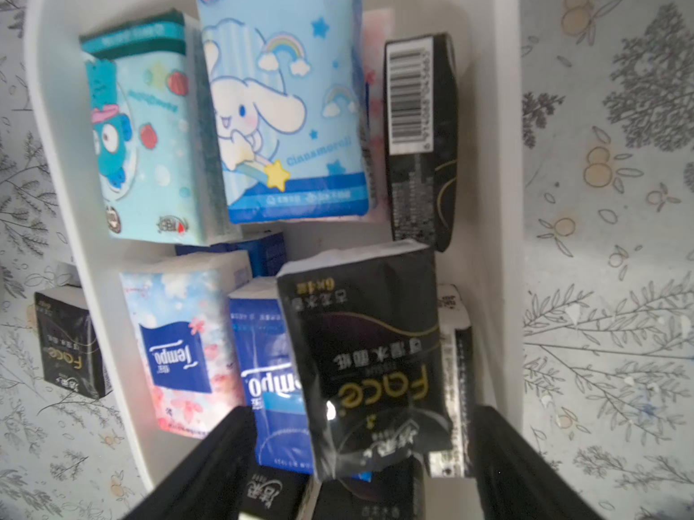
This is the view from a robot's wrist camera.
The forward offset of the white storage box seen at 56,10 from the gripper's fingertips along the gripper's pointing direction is 6.3 centimetres.
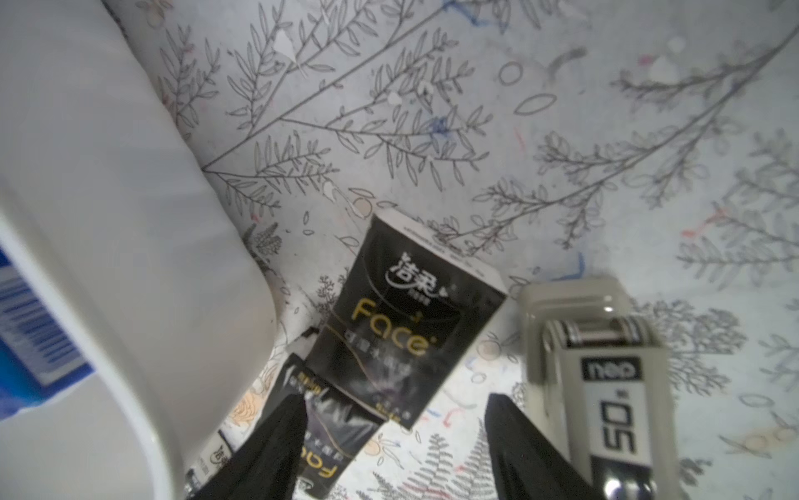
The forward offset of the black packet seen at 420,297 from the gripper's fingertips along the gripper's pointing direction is 0.8 centimetres.
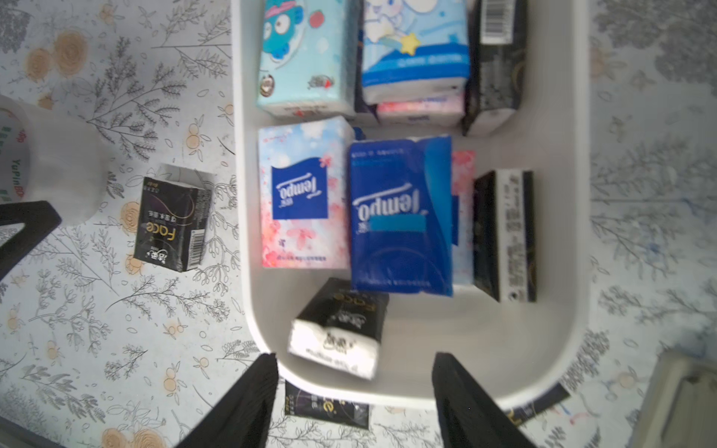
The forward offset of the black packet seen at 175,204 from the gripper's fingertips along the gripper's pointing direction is 11.4 centimetres.
